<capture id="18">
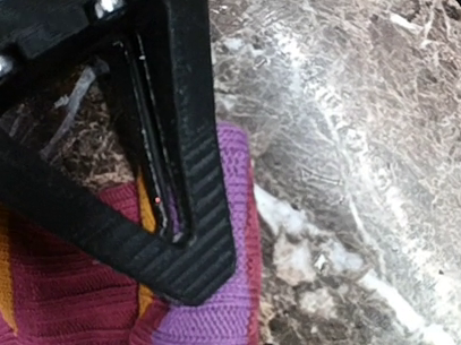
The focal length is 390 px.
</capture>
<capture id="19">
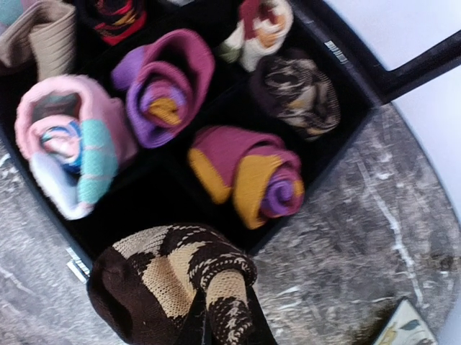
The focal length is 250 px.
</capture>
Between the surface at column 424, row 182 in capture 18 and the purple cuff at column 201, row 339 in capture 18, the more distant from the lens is the surface at column 424, row 182 in capture 18.
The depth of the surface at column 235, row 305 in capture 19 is 6.8 centimeters.
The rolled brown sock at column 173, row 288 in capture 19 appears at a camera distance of 9.7 centimeters.
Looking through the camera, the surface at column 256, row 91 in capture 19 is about 16.5 centimeters away.
